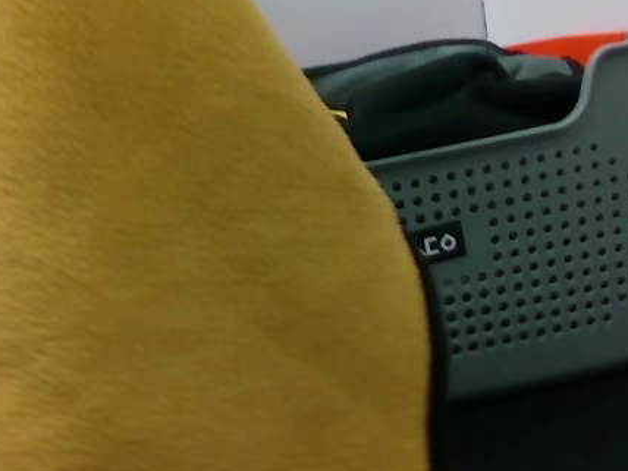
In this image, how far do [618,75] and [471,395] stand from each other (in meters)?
0.197

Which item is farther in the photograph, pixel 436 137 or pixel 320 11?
pixel 320 11

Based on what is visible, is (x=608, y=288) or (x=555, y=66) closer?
(x=608, y=288)

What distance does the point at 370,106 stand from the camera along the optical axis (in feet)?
1.666

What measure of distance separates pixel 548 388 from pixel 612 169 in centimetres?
13.5

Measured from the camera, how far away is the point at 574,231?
1.673ft

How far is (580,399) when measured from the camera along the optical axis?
0.514 m

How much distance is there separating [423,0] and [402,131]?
0.325m

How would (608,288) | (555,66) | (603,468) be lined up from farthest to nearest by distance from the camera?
(555,66)
(608,288)
(603,468)

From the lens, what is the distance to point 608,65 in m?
0.487

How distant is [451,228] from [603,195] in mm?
89

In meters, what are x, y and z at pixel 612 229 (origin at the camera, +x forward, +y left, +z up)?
(0.514, -0.170, 0.003)

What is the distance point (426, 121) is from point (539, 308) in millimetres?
130

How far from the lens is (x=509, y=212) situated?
50.1cm

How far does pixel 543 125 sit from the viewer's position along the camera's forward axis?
49.4 cm

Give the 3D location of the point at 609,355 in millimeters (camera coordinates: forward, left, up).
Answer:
(538, -177, -73)

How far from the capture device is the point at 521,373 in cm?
52.8

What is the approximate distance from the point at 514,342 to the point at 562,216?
78 mm

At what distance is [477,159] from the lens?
0.489 metres

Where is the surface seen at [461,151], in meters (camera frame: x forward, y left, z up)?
(0.486, -0.080, 0.045)

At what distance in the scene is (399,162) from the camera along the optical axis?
1.580 ft

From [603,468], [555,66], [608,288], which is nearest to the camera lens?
[603,468]

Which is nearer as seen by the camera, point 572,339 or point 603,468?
point 603,468
